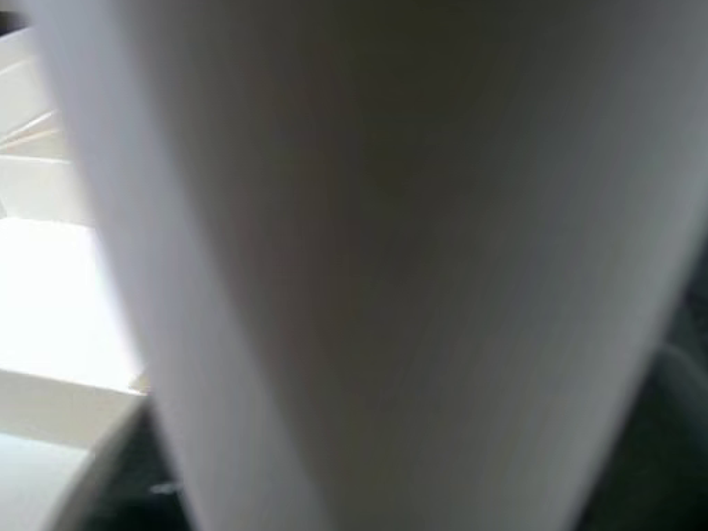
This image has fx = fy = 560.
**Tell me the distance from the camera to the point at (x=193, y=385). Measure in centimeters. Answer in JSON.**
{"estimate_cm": 6.6}

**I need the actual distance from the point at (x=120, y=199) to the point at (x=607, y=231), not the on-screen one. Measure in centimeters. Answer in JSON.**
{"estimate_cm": 5.4}

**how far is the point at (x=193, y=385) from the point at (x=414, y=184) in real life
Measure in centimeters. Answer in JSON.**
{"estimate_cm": 3.7}

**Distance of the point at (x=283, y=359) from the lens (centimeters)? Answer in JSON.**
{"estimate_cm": 6.1}

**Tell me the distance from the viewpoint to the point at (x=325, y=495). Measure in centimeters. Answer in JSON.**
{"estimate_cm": 6.7}

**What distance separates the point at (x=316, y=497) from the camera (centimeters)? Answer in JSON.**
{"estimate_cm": 6.7}

